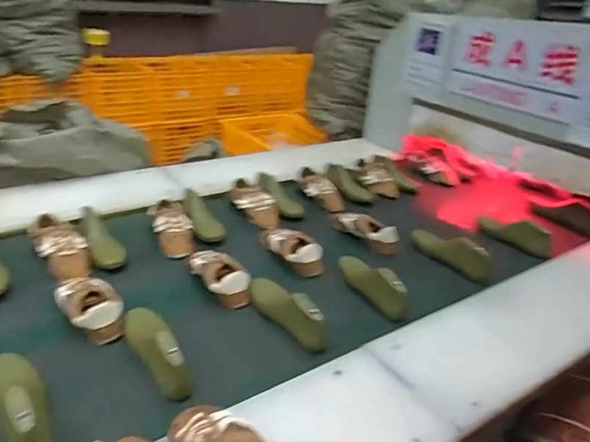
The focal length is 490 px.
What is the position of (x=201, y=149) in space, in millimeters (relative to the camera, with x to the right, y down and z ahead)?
(-465, -355, 2459)

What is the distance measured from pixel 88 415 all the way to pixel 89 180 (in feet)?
3.50

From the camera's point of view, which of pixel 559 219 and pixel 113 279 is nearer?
pixel 113 279

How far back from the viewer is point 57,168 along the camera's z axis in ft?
5.30

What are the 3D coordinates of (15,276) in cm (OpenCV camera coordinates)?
(-65.1, 13.0, 116.5)

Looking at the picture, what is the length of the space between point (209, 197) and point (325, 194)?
15.21 inches

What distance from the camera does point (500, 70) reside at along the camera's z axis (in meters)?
1.66

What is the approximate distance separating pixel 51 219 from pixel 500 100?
1.52 meters

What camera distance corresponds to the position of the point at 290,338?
1090 mm

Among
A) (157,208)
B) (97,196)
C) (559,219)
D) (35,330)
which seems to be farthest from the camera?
(559,219)

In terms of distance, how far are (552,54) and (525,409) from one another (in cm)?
103.8

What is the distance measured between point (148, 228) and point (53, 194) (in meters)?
0.51

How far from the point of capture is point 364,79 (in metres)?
2.25

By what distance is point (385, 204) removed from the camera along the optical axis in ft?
5.91

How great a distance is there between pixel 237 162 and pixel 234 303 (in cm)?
82.4

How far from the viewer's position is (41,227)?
126.4 centimetres

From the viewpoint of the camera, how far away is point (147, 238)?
1.33 metres

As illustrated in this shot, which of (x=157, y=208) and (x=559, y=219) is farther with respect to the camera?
(x=559, y=219)

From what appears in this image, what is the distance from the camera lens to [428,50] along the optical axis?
1.90 meters

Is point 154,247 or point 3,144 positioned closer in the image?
point 154,247

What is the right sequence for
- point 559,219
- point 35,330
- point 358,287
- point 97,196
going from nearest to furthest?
1. point 35,330
2. point 358,287
3. point 97,196
4. point 559,219

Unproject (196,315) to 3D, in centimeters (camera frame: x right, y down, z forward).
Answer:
(-23.2, 22.1, 116.5)

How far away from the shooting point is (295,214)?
1.52 metres
